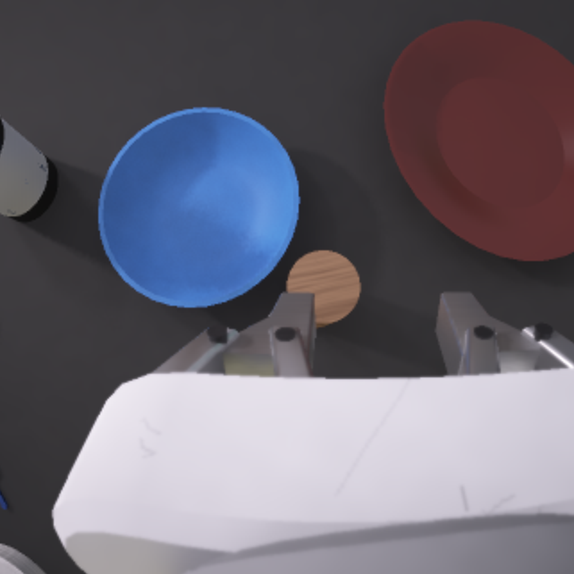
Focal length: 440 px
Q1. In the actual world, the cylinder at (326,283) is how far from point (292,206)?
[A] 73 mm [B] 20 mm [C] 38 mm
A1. [A]

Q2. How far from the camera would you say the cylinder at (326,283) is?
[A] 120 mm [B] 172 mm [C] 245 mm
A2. [B]

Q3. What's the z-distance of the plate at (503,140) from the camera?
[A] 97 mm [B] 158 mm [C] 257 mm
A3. [C]

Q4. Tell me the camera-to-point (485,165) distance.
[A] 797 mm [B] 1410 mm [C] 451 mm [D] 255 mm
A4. [D]

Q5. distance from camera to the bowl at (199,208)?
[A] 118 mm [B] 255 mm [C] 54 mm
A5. [B]

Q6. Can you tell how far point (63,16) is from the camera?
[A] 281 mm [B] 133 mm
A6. [A]

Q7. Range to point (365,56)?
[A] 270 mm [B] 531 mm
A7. [A]

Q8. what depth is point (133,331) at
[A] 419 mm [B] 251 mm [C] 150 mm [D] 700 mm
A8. [B]

